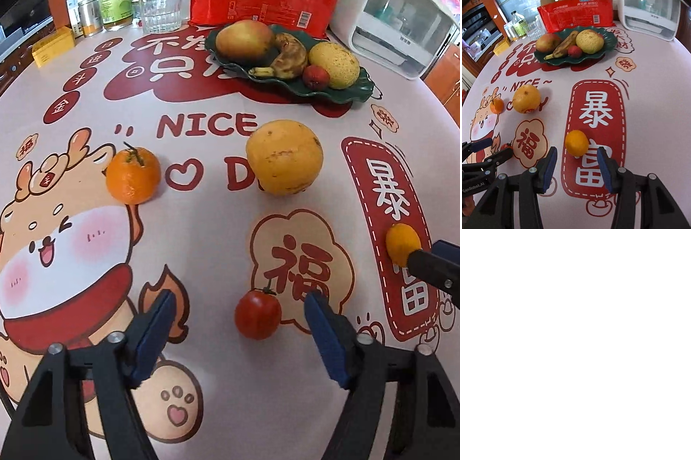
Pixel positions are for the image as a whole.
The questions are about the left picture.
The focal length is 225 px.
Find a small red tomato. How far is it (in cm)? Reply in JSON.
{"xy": [257, 314], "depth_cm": 11.7}
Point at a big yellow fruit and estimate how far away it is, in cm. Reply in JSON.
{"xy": [284, 156], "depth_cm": 12.4}
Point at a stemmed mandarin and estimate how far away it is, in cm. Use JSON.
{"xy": [134, 174], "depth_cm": 12.5}
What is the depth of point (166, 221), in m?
0.15
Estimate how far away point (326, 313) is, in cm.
8.9
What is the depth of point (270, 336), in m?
0.12
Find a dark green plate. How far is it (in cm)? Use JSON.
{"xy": [348, 92], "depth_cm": 21.8}
